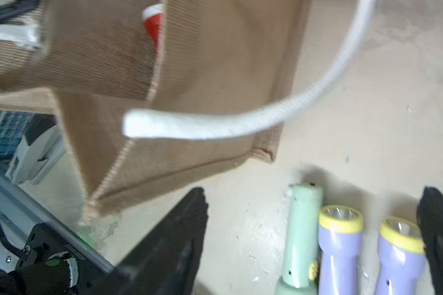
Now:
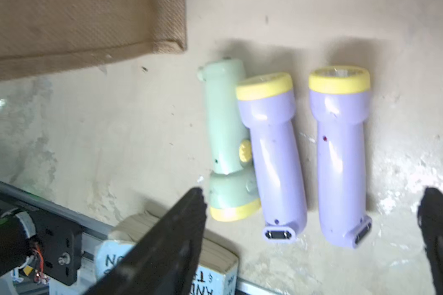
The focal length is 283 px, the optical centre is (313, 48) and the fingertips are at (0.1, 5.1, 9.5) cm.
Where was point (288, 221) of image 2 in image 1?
out of view
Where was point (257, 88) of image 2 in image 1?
[340, 223]
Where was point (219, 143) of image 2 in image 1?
[295, 258]
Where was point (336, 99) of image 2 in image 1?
[402, 253]
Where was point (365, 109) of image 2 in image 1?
[421, 268]
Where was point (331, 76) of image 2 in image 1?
[398, 230]
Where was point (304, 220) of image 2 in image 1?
out of view
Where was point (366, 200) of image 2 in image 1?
out of view
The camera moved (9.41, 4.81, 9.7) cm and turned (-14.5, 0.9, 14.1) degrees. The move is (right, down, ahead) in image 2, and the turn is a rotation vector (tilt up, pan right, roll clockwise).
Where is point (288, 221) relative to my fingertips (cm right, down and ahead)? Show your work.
In image 1: out of view, so can't triangulate
Estimated depth ≈ 21.9 cm
Right of the camera ≈ -1.9 cm
Down from the camera ≈ 12.5 cm
Offset = (right, down, depth) - fingertips = (-1.9, 12.5, 21.9) - (0.1, 5.1, 9.5) = (-2.0, 7.4, 12.4) cm
Is that point where the fingertips would close? no
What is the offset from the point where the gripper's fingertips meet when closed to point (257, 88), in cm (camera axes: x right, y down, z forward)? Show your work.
In image 1: (340, 223)
Lens distortion: small
Without the rotation = (340, 223) rotated by (14.5, -0.9, -14.1) degrees = (362, 127)
Disparity in x = 362 - 257 = 105 px
Pixels from centre = 362 - 313 = 49 px
Depth = (focal length × move right - pixels from centre × move ahead) / disparity = (283 × 9.41 - 49 × 9.7) / 105 = (2663.03 - 475.3) / 105 = 2187.73 / 105 = 20.8 cm
Right of the camera ≈ -4.2 cm
Down from the camera ≈ 2.7 cm
Offset = (right, down, depth) - fingertips = (-4.2, 2.7, 20.8) - (0.1, 5.1, 9.5) = (-4.3, -2.4, 11.3) cm
Is that point where the fingertips would close? no
